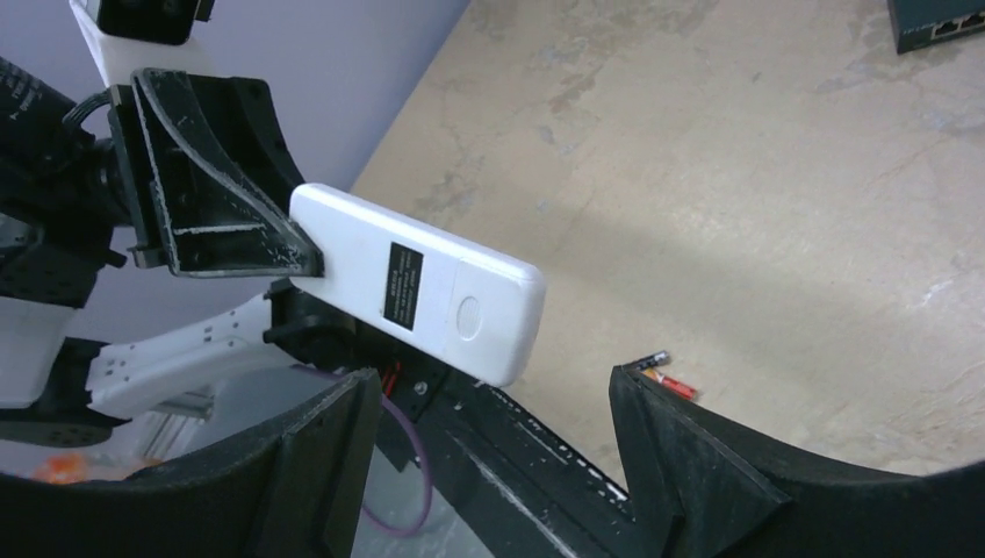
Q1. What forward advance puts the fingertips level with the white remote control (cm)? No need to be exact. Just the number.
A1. 6

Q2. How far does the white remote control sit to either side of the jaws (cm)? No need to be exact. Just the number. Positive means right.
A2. -2

